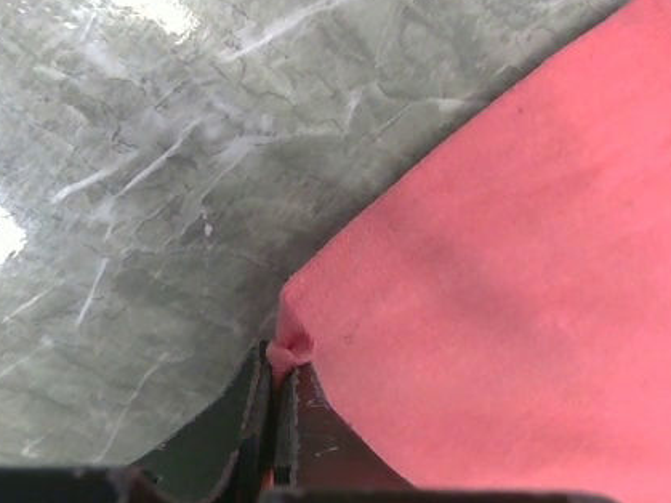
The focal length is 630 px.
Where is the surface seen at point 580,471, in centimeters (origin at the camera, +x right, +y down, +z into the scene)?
(9.0, 8.1, 22.8)

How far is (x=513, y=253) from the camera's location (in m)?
0.20

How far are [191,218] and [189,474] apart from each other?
10.1cm

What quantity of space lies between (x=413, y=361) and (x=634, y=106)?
0.336ft

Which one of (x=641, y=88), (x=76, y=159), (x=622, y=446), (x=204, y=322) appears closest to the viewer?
(x=76, y=159)

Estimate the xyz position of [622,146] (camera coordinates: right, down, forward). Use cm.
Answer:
(8.8, -3.2, 19.9)

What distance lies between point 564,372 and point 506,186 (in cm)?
7.1

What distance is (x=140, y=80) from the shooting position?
0.15 metres

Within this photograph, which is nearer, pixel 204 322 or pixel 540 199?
pixel 204 322

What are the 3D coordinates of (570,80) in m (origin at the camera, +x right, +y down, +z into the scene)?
(0.068, -0.049, 0.188)

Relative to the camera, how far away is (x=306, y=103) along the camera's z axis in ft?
0.55

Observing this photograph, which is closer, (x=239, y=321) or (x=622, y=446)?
(x=239, y=321)

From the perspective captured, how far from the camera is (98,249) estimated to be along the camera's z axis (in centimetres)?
16.0

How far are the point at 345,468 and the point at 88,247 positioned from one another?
107 millimetres

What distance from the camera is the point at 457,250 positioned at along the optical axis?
0.627 ft

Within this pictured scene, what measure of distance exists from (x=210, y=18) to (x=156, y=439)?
11.7cm

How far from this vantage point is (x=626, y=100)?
194 mm

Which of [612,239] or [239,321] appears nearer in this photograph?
[239,321]

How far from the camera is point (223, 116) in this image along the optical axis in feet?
0.53

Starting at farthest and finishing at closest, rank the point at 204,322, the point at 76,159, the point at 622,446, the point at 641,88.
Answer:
the point at 622,446 → the point at 641,88 → the point at 204,322 → the point at 76,159

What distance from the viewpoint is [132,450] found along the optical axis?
0.582 ft

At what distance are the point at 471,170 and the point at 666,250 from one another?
0.08 meters

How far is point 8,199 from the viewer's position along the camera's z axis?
15.0 centimetres
